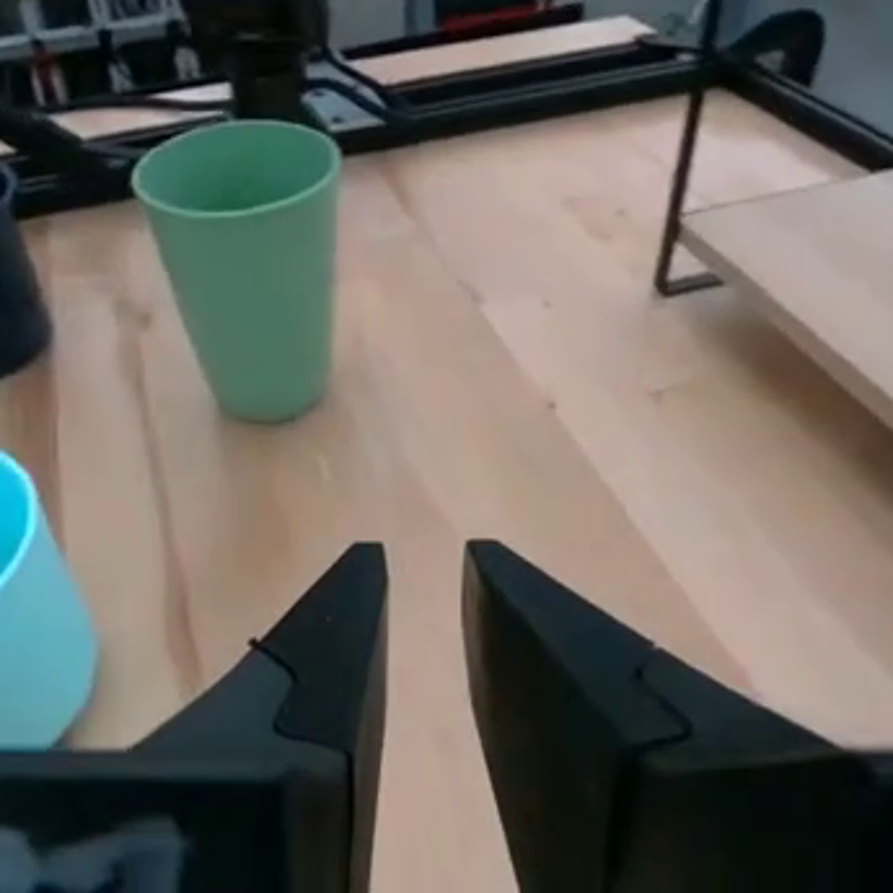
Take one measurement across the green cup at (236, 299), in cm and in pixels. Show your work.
Actual span ≈ 13.4 cm
Opposite edges: (236, 122), (236, 415)
Span in pixels = 415 - 122 = 293 px
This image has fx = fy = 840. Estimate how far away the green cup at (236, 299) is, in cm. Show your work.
Distance = focal length * actual span / span in pixels = 840 * 13.4 / 293 = 38.4 cm
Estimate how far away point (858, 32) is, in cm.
290.8
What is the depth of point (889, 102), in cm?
250.6
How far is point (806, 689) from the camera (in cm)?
29.0
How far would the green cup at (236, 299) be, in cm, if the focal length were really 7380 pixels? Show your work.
Distance = focal length * actual span / span in pixels = 7380 * 13.4 / 293 = 337.5 cm
